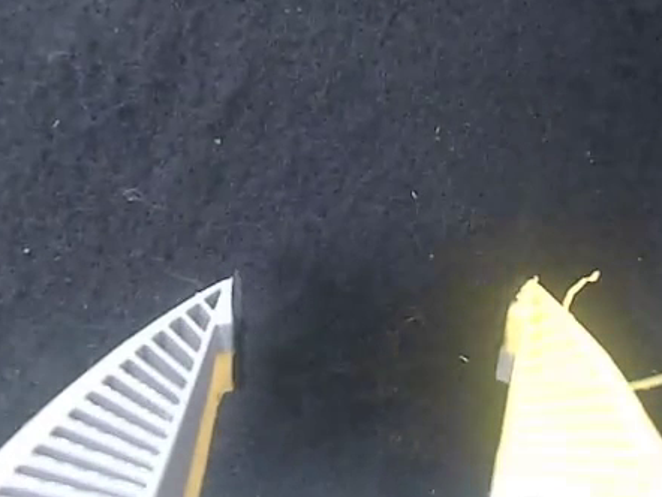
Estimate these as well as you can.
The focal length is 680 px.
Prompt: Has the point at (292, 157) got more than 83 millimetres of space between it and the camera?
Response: Yes

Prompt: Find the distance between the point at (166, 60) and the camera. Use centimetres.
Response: 13.6 centimetres

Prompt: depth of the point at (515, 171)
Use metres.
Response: 0.143 metres

